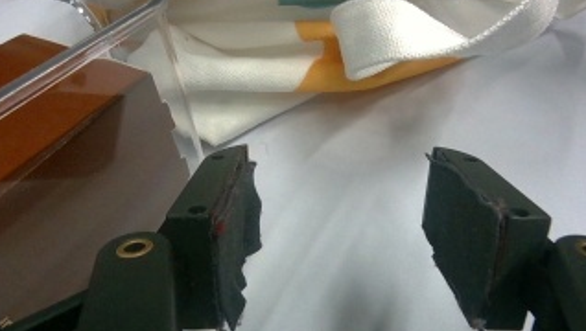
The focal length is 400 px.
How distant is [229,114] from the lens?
0.165 metres

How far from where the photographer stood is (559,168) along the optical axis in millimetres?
157

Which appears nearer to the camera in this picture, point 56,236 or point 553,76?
point 56,236

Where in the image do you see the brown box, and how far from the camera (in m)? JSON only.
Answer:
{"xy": [21, 146], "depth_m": 0.085}

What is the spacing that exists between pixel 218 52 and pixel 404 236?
10.1 cm

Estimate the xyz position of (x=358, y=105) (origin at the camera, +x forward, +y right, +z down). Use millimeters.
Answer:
(185, 30, -28)

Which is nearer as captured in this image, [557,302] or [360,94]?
[557,302]

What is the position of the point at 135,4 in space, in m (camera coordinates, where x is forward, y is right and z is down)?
(0.098, -0.038, -0.039)

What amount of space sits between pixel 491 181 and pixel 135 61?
88 millimetres

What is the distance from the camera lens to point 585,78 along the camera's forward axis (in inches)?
7.68

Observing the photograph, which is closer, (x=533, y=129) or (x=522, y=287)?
(x=522, y=287)

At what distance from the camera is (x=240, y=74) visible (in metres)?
0.154

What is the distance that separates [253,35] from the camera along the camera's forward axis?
0.165 meters

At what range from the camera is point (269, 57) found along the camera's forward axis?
161mm

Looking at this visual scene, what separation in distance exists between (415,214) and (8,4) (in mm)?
291

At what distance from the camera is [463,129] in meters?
0.173

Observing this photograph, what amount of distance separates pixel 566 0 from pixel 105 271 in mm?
258

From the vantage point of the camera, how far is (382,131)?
6.82 inches
